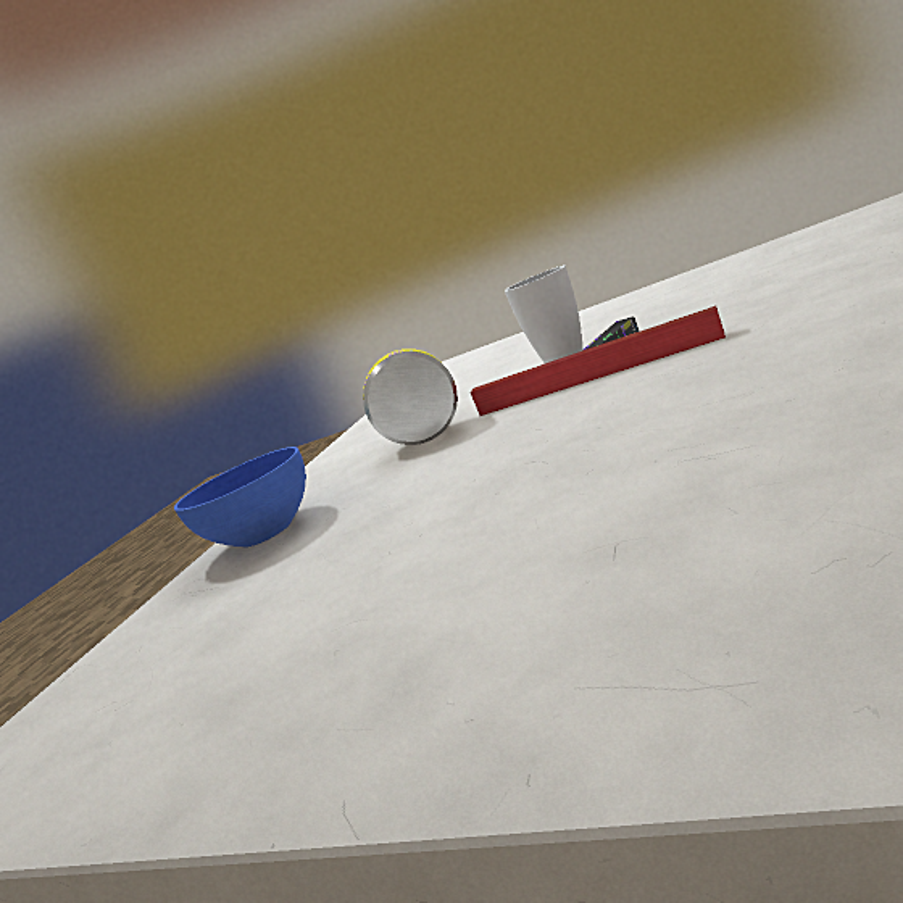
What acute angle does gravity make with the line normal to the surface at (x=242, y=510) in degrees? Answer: 75
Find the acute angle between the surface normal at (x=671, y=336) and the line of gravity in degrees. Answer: 89
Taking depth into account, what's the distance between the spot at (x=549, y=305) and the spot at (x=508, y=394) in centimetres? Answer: 11.3
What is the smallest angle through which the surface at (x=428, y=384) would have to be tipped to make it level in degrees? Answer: 90
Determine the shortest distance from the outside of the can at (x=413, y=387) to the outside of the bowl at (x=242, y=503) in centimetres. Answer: 7.6
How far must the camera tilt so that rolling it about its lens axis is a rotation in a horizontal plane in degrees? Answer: 75
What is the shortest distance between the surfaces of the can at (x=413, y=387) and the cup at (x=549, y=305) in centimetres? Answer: 10.6
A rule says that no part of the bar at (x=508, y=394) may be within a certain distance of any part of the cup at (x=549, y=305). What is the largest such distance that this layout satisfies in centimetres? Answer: 8.0
